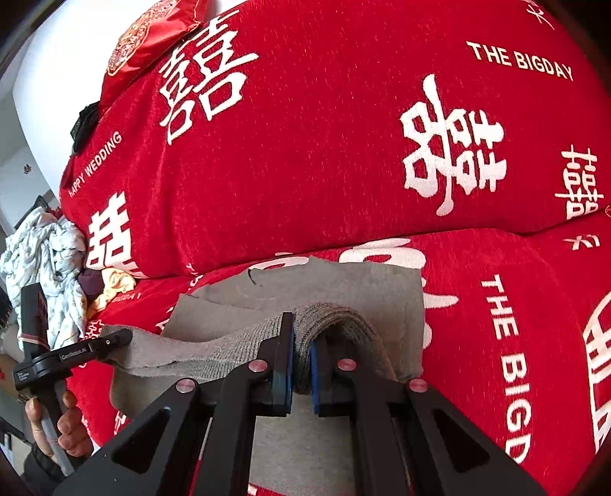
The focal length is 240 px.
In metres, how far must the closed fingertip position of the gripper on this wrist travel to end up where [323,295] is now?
0.20

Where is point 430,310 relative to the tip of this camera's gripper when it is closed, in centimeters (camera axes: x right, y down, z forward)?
(16.2, 2.5, 12.5)

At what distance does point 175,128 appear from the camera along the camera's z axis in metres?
0.36

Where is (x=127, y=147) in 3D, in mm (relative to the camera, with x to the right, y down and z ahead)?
(-445, -296, 436)

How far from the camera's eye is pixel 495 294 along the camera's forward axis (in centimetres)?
22.6

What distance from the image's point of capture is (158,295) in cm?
55.4

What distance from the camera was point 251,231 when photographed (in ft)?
1.37

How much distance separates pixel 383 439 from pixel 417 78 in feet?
1.26

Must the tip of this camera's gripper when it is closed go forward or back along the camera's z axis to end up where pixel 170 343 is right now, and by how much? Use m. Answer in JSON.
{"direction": "forward", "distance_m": 0.091}

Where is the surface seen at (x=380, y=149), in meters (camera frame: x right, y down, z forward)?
(0.113, -0.156, 0.288)

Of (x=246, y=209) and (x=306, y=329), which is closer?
(x=306, y=329)

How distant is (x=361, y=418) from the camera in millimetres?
52

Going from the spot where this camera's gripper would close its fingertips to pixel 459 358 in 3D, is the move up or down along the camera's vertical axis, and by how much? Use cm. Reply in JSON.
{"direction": "down", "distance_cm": 6.8}

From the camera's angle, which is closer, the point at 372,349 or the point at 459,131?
the point at 372,349

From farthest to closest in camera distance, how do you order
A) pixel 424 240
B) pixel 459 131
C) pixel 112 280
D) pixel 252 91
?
1. pixel 112 280
2. pixel 424 240
3. pixel 252 91
4. pixel 459 131

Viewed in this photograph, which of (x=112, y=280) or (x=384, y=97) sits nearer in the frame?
(x=384, y=97)

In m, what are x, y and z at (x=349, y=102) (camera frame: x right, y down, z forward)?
(0.071, -0.223, 0.270)

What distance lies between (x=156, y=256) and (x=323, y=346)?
1.903 ft

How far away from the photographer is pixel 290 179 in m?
0.34

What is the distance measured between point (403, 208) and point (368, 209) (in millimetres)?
55

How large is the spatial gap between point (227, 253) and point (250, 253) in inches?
2.09

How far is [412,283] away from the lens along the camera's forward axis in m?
0.28

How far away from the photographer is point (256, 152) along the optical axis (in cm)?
33.9

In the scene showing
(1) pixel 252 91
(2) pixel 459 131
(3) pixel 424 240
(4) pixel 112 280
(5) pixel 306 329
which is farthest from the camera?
(4) pixel 112 280

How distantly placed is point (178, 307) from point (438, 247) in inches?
19.46

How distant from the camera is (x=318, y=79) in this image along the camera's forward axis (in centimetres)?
26.6

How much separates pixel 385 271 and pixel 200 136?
0.39 metres
